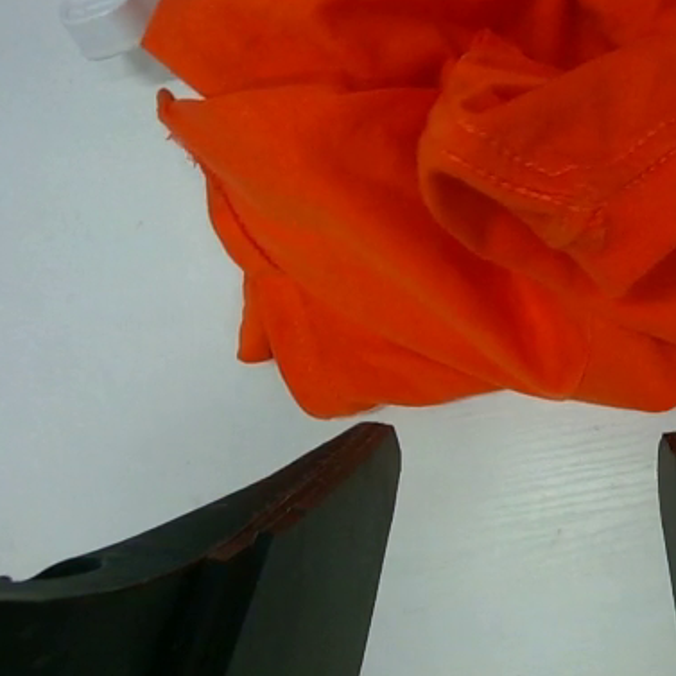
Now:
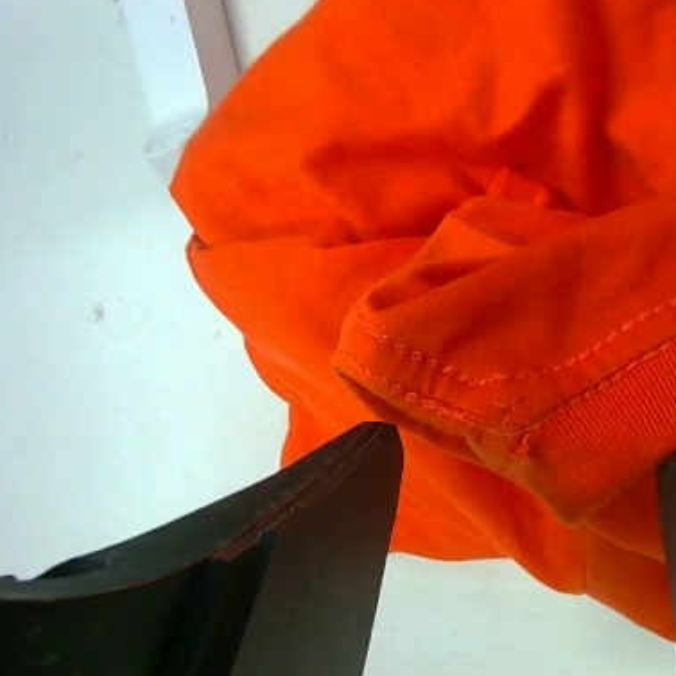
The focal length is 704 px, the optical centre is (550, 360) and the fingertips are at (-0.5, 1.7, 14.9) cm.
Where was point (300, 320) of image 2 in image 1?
[316, 164]
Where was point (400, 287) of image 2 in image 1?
[481, 98]
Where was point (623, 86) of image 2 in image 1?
out of view
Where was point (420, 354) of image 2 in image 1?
[509, 151]
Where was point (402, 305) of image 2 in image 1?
[492, 110]
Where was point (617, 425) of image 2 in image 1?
[661, 202]
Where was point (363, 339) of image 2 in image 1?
[463, 138]
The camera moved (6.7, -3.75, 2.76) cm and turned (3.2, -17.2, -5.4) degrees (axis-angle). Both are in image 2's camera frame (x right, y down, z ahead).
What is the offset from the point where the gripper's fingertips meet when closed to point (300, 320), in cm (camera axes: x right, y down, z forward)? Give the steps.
In image 1: (316, 164)
Lens distortion: small
Without the rotation = (316, 164) rotated by (-3.2, 17.2, 5.4) degrees = (553, 204)
Disparity in x = 553 - 300 = 253 px
Pixels from centre = 553 - 550 = 3 px
Depth = (focal length · move right - pixels from centre · move ahead) / disparity = (704 · 6.7 - 3 · 2.76) / 253 = (4716.8 - 8.28) / 253 = 4708.52 / 253 = 18.6 cm
Right of the camera = (x - centre x) · depth / focal length = (300 - 550) · 18.6 / 704 = -6.6 cm
Down from the camera = (y - centre y) · depth / focal length = (320 - 360) · 18.6 / 704 = -1.1 cm
From the fingertips = (right, down, depth) - fingertips = (-6.6, -1.1, 18.6) - (-0.5, 1.7, 14.9) = (-6.1, -2.8, 3.7) cm
Would closing now pinch that exact spot? no
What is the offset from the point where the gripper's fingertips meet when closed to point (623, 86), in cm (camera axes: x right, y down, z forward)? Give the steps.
In image 1: out of view, so can't triangulate
Depth by eye ≈ 17.1 cm
Right of the camera = (x - centre x) · depth / focal length = (623 - 550) · 17.1 / 704 = 1.8 cm
Down from the camera = (y - centre y) · depth / focal length = (86 - 360) · 17.1 / 704 = -6.7 cm
From the fingertips = (right, down, depth) - fingertips = (1.8, -6.7, 17.1) - (-0.5, 1.7, 14.9) = (2.3, -8.4, 2.2) cm
Would closing now pinch that exact spot? no
